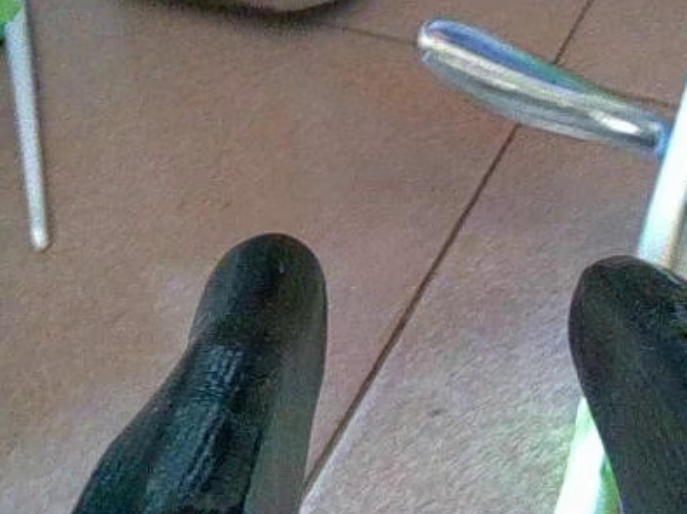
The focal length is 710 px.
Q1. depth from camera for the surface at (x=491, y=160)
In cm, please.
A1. 20.6

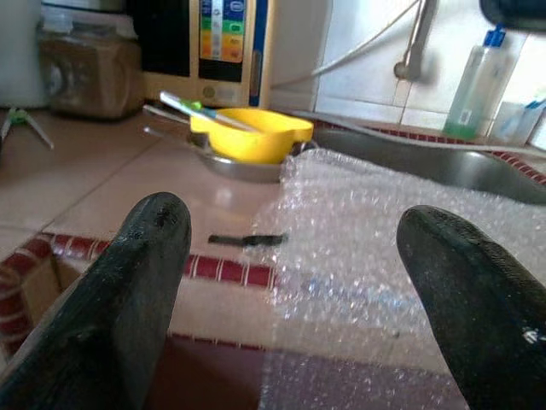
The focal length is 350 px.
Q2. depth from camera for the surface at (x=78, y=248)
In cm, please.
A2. 27.6

